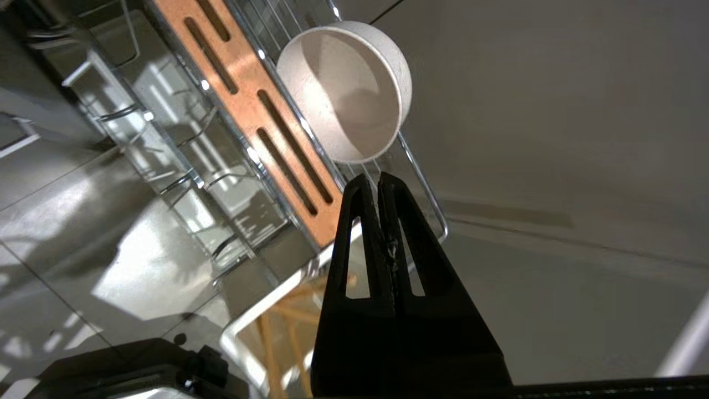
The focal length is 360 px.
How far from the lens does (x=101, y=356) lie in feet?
2.350

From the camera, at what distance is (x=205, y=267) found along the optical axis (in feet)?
2.619

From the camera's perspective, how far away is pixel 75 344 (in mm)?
700

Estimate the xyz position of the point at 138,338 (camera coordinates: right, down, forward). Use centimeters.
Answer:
(-44.4, 28.0, 73.9)

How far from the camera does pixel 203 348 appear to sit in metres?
0.768

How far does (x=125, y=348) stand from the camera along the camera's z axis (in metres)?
0.731

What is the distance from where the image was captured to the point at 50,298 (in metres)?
0.685

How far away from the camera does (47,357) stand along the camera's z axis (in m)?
0.685

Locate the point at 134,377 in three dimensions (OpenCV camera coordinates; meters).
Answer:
(-0.362, 0.289, 0.592)

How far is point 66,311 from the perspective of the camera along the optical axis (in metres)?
0.695

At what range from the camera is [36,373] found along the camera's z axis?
67.9cm
